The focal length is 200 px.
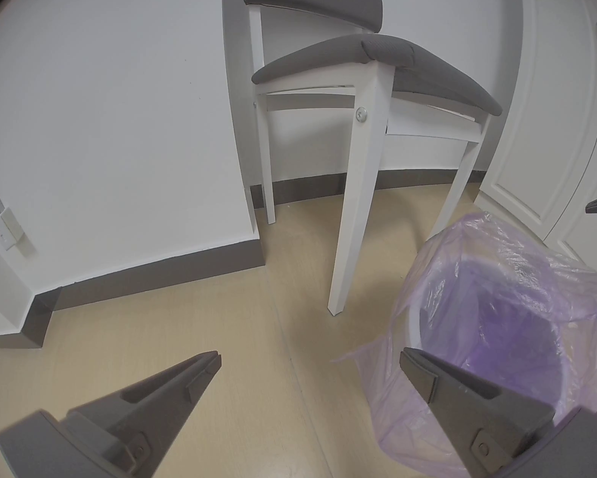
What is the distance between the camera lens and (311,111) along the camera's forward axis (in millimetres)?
568

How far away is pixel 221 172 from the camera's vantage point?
13.61 inches

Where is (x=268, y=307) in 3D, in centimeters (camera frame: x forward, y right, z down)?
(42.1, -6.9, 15.2)

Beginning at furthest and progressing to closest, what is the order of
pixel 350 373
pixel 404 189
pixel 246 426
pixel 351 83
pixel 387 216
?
pixel 404 189 → pixel 387 216 → pixel 350 373 → pixel 246 426 → pixel 351 83

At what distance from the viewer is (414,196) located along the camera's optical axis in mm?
802

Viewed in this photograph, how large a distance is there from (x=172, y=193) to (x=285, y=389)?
418 millimetres

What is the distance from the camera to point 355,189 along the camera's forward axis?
217 mm

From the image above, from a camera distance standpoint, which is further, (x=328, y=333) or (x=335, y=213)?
(x=335, y=213)

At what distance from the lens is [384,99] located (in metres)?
0.15

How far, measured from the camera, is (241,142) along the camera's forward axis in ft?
1.85

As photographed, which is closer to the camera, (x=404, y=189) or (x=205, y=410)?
(x=205, y=410)

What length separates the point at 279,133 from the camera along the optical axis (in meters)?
0.58

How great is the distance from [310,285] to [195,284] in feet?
0.97

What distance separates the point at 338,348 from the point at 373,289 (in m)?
0.18

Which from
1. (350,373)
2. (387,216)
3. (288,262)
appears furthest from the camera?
(387,216)

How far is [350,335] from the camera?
36.5 cm

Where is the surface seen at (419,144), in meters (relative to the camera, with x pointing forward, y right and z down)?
(0.741, 0.532, -0.435)

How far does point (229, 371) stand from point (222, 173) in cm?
37.5

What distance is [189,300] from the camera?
43.1cm

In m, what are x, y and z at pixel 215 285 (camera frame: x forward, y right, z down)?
(0.467, -0.211, 0.114)

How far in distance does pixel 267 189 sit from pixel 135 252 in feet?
1.25

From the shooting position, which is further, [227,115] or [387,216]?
[387,216]

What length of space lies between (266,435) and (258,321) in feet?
0.74
